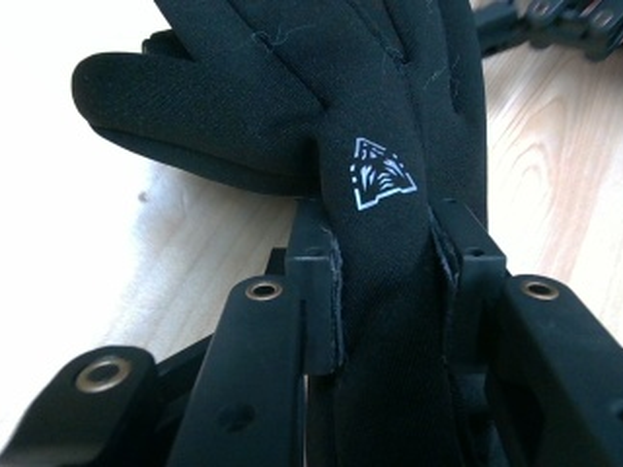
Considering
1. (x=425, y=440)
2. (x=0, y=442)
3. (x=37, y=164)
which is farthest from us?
(x=37, y=164)

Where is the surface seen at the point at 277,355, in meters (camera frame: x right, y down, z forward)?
(-0.005, 0.018, 0.062)

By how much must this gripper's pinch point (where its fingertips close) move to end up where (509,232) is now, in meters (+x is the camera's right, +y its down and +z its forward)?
(0.064, -0.002, 0.063)

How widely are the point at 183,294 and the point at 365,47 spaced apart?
9.0cm

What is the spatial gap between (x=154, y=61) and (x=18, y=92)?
0.243ft

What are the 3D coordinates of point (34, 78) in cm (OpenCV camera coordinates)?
(-9.2, -5.2, 14.9)

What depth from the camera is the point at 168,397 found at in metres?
0.07

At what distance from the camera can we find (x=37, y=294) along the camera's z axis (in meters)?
0.13

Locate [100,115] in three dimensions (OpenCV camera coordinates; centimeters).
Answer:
(-4.9, -2.7, 10.2)

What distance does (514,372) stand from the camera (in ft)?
0.23

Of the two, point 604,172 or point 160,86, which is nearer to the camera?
point 160,86

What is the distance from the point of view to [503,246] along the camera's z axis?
6.67 inches

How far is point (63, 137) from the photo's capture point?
5.68 inches

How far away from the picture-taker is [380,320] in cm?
9.0

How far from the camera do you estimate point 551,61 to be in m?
0.22

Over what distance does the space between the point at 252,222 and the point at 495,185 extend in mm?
108

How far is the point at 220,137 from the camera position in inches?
4.06

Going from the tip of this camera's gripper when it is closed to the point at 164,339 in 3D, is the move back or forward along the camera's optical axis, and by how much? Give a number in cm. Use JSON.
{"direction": "forward", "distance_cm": 2.0}

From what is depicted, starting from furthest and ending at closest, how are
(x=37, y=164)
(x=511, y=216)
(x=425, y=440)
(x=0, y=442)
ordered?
(x=511, y=216) → (x=37, y=164) → (x=0, y=442) → (x=425, y=440)

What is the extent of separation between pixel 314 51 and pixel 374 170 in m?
0.04

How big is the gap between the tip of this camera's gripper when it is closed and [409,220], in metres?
0.02

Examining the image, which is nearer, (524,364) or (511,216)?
(524,364)

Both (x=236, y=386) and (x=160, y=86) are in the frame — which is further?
(x=160, y=86)

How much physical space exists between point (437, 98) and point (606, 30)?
82mm

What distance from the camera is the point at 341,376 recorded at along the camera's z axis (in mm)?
90

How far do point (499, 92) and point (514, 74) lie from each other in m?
0.02

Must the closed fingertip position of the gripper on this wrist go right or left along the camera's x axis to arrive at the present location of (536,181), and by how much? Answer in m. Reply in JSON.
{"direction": "right", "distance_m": 0.084}
